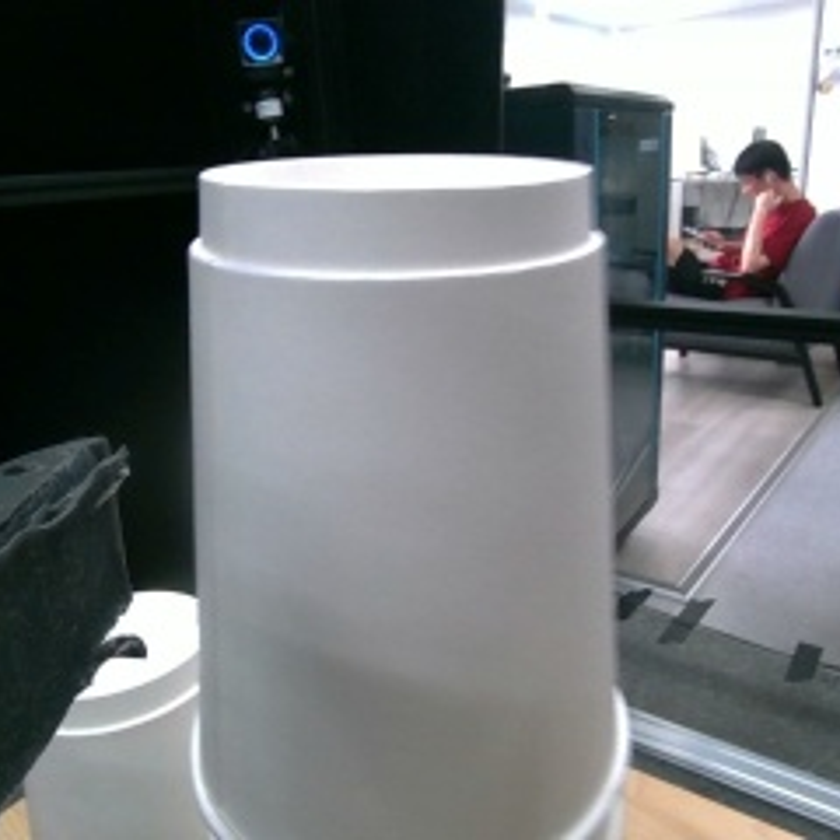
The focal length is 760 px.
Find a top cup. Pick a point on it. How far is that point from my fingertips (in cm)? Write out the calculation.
Where the fingertips would meet: at (491, 477), depth ≈ 11.2 cm
Top cup: at (400, 509), depth ≈ 10.5 cm
Forward = object depth - fingertip depth = 10.5 - 11.2 = -0.7 cm
Right of the fingertips ≈ -1.3 cm
Down from the fingertips ≈ 0.4 cm
Straight-line distance = sqrt(forward^2 + right^2 + down^2) = sqrt((-0.7)^2 + (-1.3)^2 + 0.4^2) = 1.5 cm
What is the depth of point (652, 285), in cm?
180.1
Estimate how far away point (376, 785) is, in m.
0.116
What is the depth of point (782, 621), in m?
1.729
